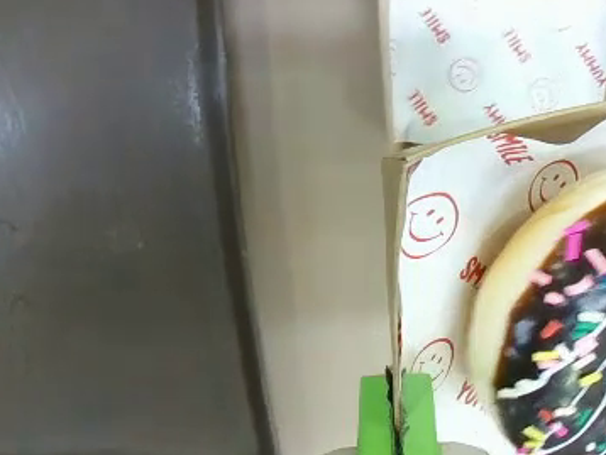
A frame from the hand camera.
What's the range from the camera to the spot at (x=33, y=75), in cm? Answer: 31.4cm
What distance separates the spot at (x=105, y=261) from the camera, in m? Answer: 0.343m
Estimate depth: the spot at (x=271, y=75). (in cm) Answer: 31.0cm
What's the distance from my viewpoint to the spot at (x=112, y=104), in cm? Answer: 31.5cm
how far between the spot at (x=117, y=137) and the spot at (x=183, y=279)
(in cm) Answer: 8.7cm
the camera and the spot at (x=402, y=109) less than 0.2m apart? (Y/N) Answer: N
